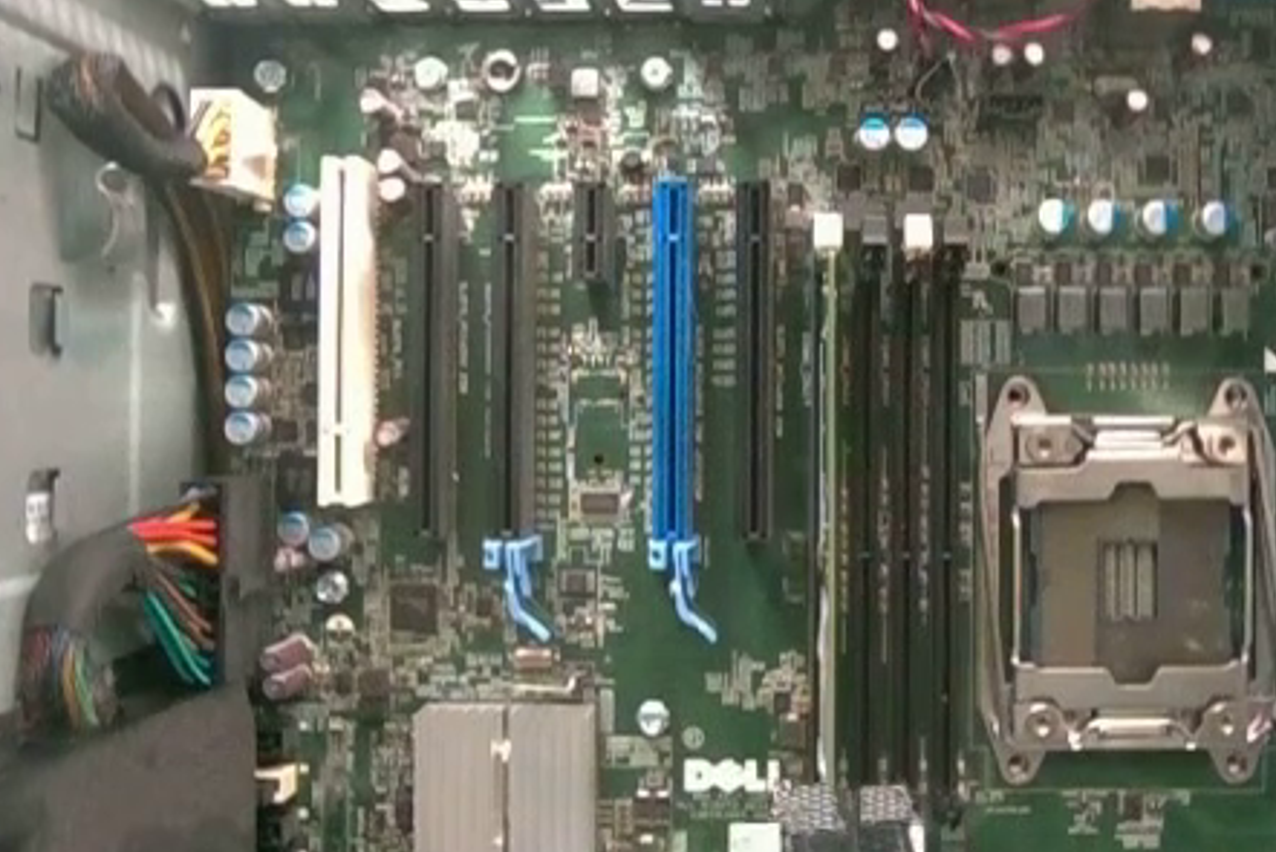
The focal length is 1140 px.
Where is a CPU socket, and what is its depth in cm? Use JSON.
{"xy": [1130, 587], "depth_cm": 29.1}
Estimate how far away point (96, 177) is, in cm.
24.6
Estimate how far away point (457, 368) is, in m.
0.293
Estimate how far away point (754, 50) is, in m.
0.297
